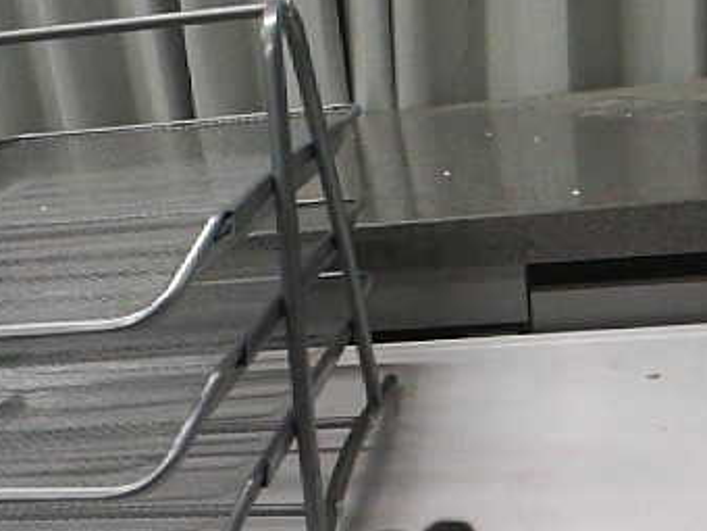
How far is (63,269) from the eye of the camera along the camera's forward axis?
0.493 m

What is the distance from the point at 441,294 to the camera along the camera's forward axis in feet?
2.483

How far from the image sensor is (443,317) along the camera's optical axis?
764 millimetres

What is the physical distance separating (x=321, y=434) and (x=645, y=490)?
0.197 m

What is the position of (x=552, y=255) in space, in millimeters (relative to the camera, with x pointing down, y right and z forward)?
(-8, 142, 728)

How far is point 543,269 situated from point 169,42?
2.384 feet

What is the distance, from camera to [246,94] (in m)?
1.341

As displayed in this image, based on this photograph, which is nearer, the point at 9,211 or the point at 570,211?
the point at 9,211

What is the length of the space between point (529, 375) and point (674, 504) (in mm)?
183

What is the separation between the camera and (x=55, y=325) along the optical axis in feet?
1.321

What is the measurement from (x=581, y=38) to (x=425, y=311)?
58.1 cm

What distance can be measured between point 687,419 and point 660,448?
3.8 centimetres

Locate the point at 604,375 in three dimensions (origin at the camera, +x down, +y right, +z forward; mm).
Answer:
(72, 164, 661)

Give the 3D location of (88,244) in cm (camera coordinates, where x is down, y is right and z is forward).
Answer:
(-1.0, -13.5, 53.4)

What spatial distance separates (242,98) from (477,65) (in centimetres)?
30.3

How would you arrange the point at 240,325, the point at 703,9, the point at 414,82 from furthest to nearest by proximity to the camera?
the point at 414,82
the point at 703,9
the point at 240,325

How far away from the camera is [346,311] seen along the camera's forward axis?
685 mm

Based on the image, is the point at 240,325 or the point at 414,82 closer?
the point at 240,325

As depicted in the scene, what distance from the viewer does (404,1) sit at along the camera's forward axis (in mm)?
1220

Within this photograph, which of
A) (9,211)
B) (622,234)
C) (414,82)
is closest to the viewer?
(9,211)

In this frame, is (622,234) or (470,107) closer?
(622,234)

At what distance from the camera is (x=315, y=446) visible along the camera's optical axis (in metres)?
0.484

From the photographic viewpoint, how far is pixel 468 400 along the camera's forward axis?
0.655 meters
